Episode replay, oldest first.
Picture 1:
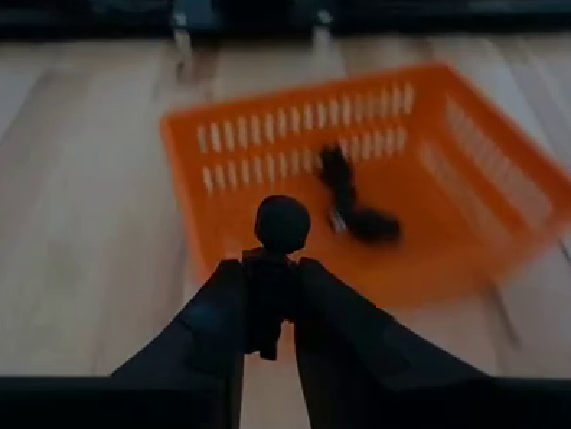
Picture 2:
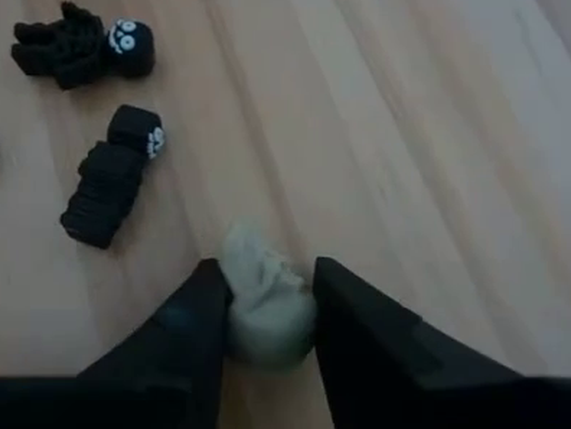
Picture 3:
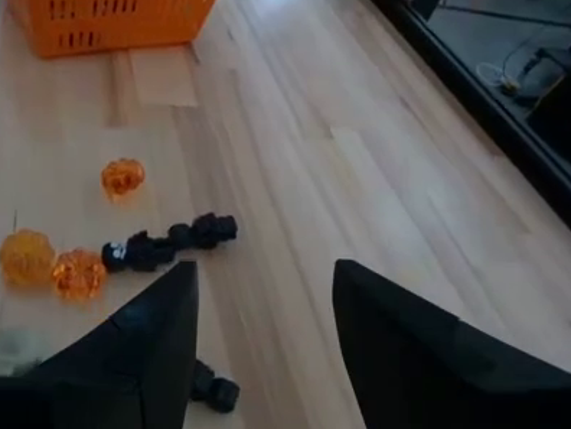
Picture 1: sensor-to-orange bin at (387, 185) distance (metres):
0.267
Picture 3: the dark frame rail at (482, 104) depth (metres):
0.428
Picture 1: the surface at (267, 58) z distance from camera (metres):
0.354
